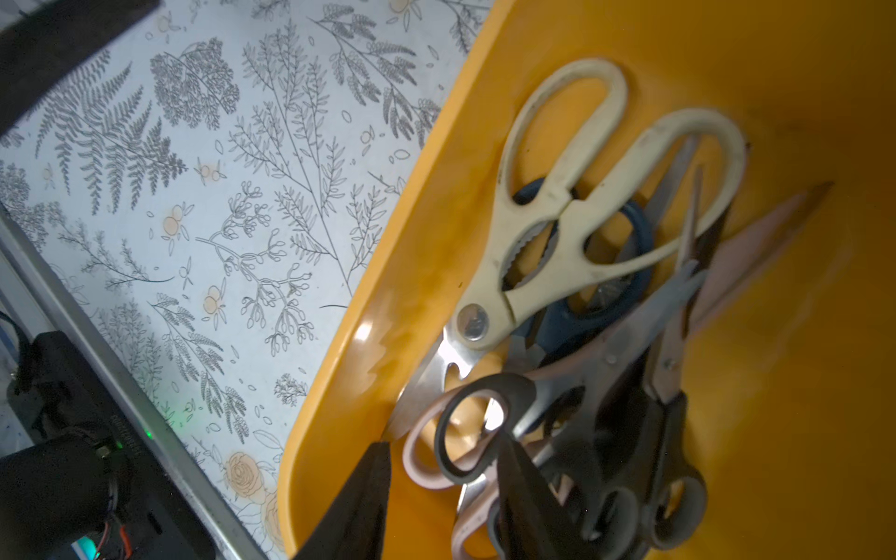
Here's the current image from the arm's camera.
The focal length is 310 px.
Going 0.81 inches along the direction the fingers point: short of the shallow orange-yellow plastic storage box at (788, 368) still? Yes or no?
yes
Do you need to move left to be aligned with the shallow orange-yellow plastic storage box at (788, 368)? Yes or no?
no
